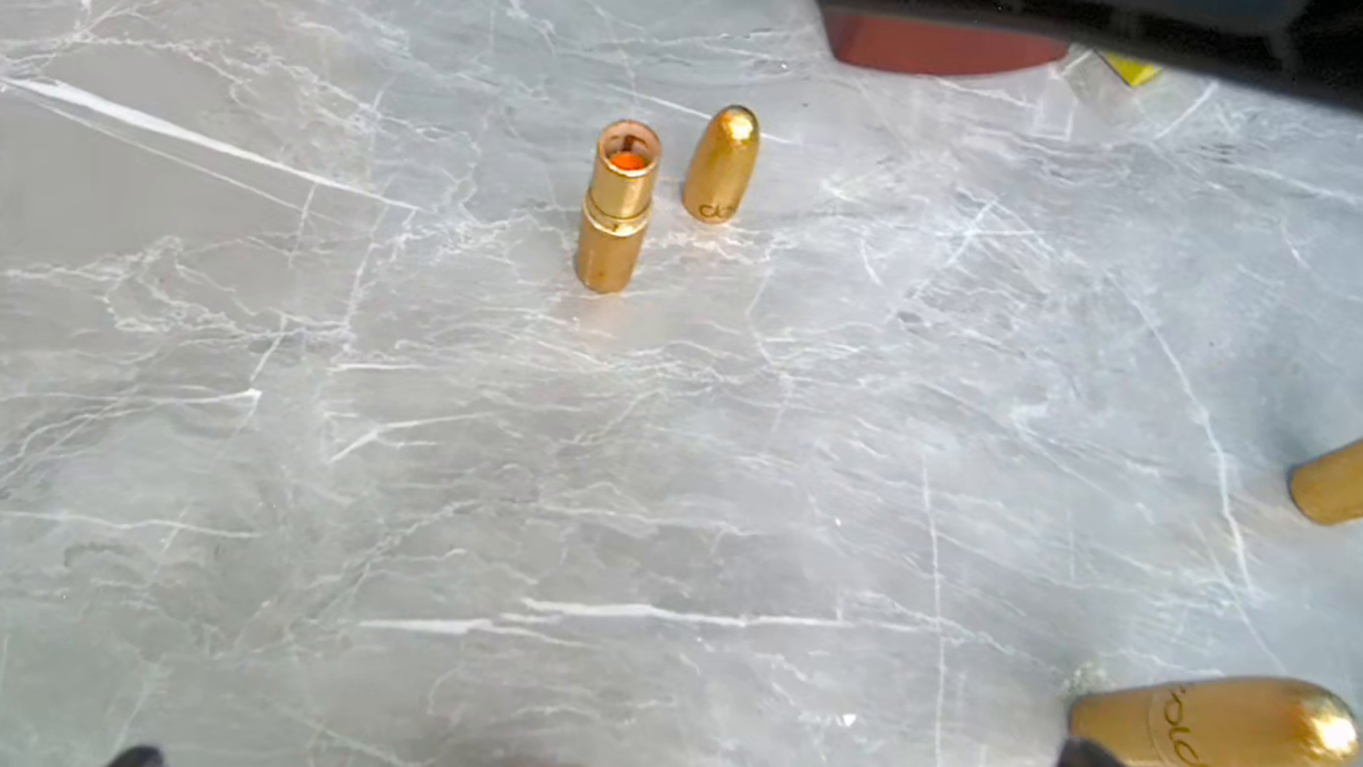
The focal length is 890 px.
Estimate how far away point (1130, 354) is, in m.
0.284
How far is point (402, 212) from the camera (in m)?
0.276
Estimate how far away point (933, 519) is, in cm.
25.3
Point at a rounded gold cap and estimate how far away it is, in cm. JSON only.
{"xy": [727, 149], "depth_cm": 26.1}
